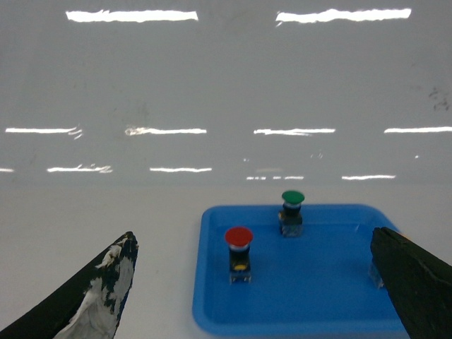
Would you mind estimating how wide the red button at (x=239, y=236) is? 37 millimetres
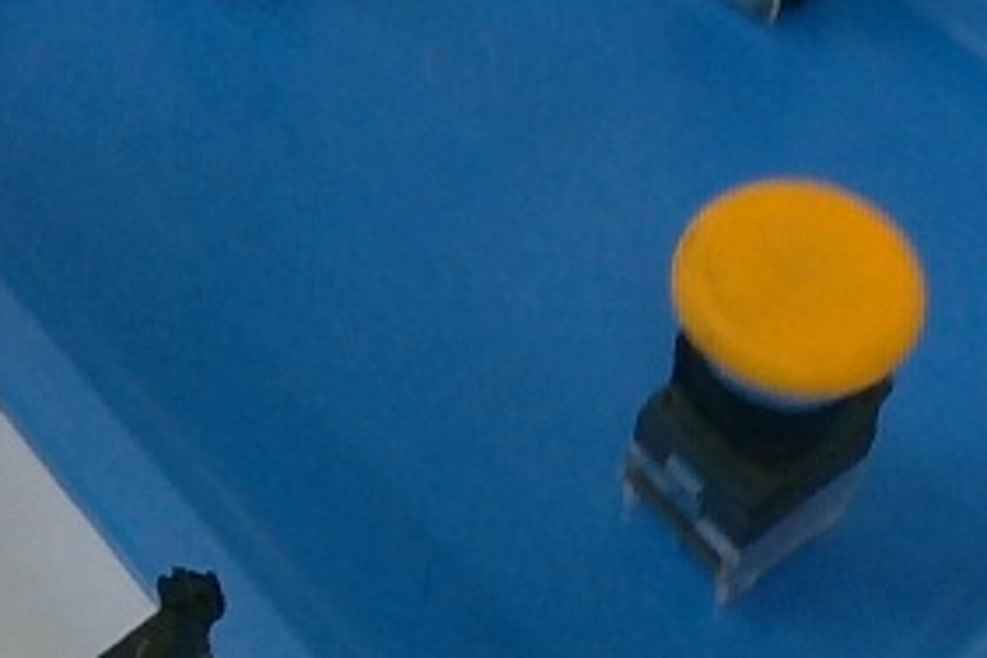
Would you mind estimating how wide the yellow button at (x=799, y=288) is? 37 millimetres
